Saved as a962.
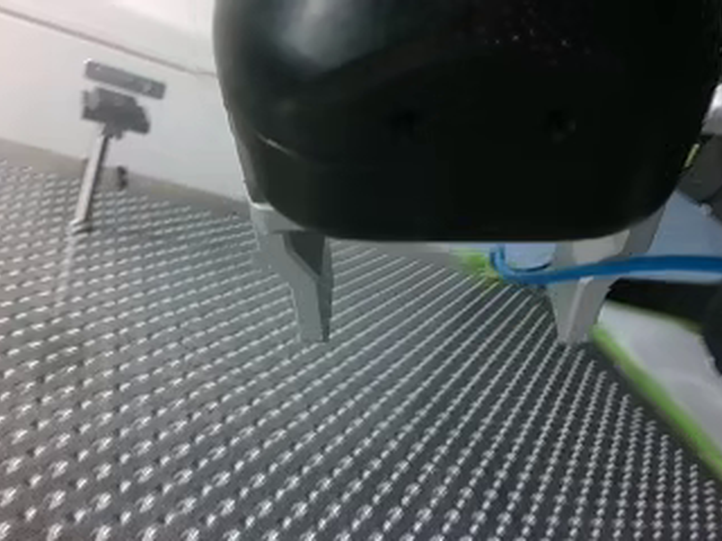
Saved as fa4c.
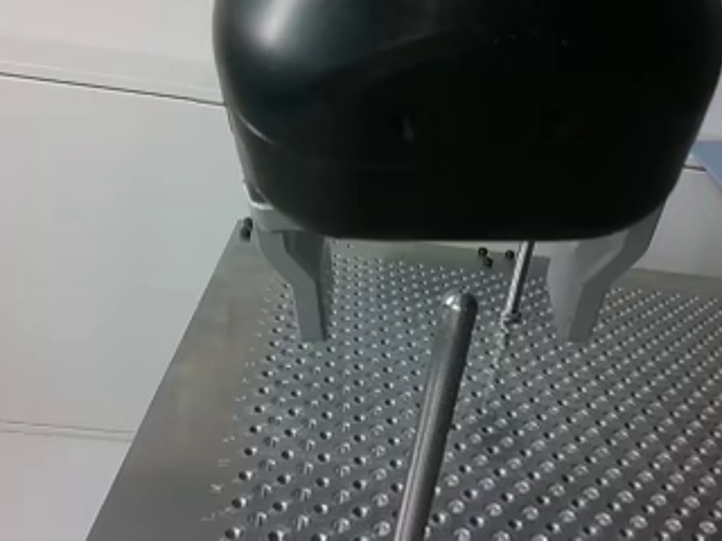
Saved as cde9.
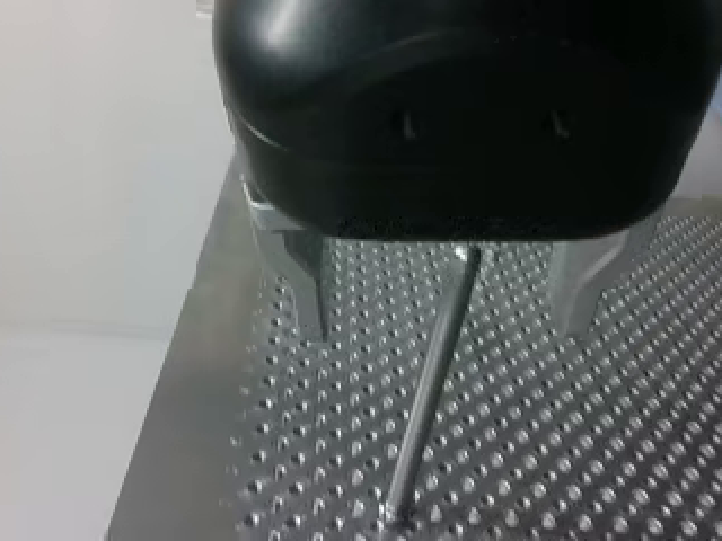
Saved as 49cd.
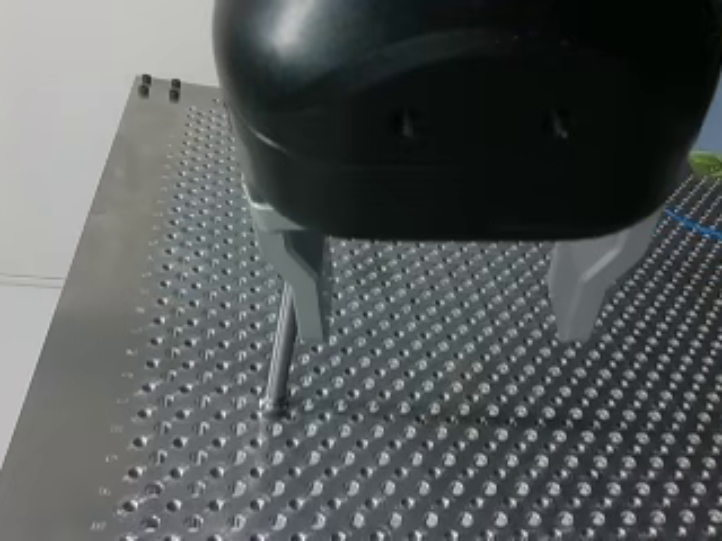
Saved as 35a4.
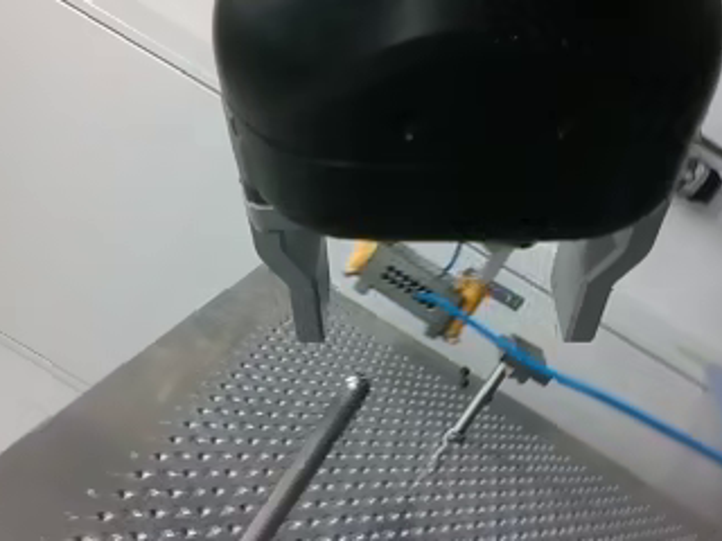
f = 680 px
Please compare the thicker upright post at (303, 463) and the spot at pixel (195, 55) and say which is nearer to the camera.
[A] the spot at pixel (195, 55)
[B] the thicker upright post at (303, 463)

[B] the thicker upright post at (303, 463)

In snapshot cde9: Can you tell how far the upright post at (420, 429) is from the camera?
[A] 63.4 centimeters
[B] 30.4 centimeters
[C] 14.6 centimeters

[B] 30.4 centimeters

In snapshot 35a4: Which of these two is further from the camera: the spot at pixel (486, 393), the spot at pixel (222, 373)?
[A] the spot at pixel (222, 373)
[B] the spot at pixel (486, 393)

[B] the spot at pixel (486, 393)

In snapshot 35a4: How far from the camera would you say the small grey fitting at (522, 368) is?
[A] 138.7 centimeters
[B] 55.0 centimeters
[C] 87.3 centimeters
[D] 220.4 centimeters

[B] 55.0 centimeters

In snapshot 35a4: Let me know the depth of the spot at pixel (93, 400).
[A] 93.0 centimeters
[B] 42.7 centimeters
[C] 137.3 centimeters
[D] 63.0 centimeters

[B] 42.7 centimeters

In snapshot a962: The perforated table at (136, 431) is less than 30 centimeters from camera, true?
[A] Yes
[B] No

[B] No

